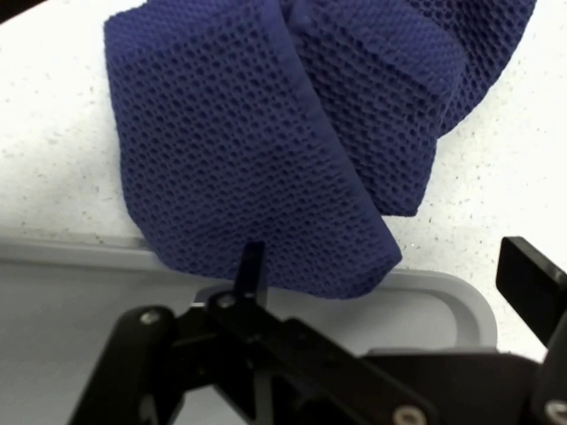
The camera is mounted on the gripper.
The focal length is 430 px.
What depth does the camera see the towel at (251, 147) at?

Roughly 0.18 m from the viewpoint.

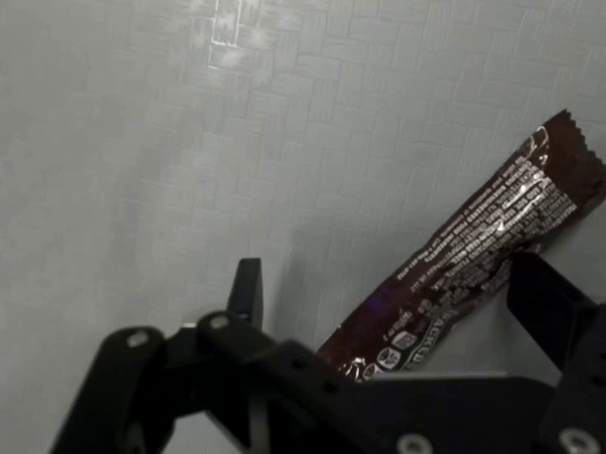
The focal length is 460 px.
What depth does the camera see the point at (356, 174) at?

Roughly 0.18 m from the viewpoint.

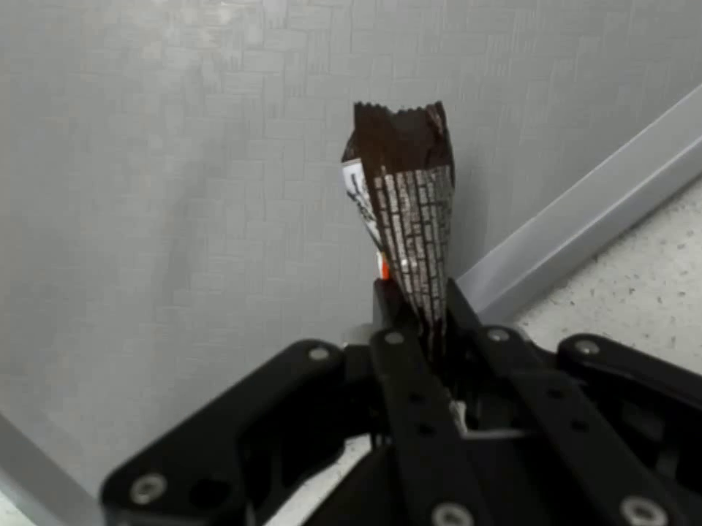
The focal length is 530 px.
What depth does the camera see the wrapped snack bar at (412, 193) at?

Roughly 0.14 m from the viewpoint.

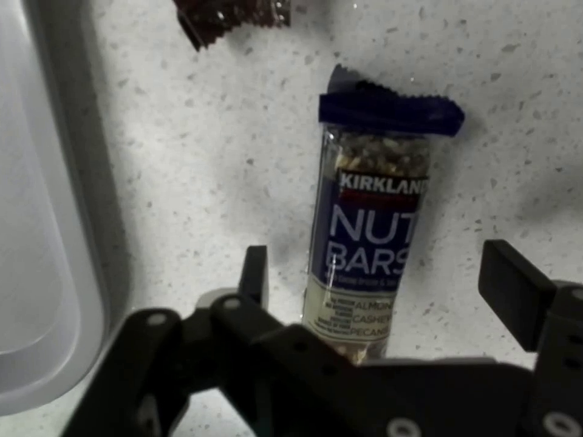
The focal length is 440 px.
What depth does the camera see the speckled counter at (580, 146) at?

Roughly 0.16 m from the viewpoint.

